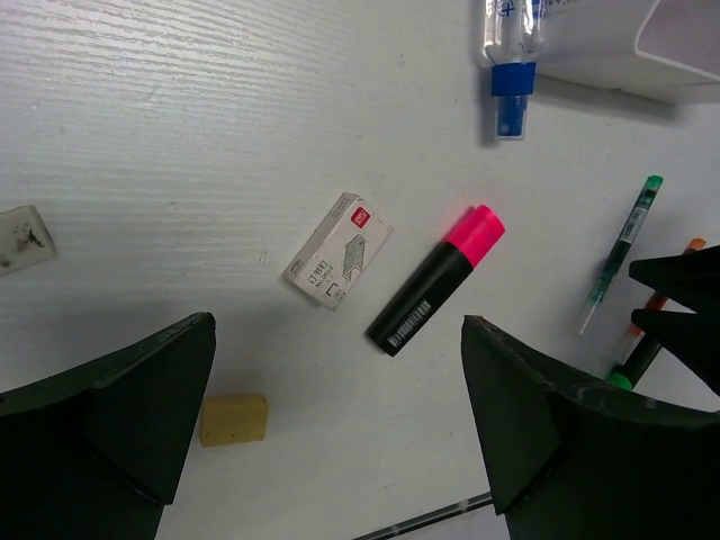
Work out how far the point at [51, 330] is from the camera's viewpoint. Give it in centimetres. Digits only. 18.5
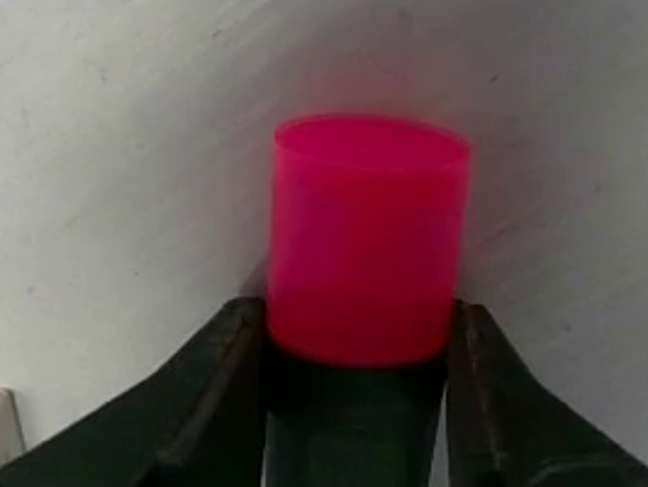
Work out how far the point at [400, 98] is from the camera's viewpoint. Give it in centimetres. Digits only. 13.3
